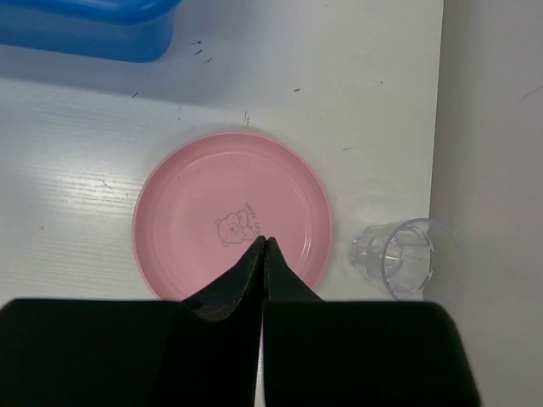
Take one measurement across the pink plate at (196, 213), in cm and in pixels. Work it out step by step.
Physical size ≈ 20.1 cm
Edge pixels: (132, 222), (328, 205)
Apparent size = √((328 − 132)² + (222 − 205)²) = 197 px
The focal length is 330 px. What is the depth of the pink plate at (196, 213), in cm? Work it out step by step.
Distance from the camera = focal length × physical size ÷ apparent size = 330 × 20.1 ÷ 197 = 33.7 cm
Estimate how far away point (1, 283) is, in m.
0.311
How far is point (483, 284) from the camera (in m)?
0.345
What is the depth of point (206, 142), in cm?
34.2
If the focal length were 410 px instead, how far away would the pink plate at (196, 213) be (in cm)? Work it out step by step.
Distance from the camera = focal length × physical size ÷ apparent size = 410 × 20.1 ÷ 197 = 41.8 cm
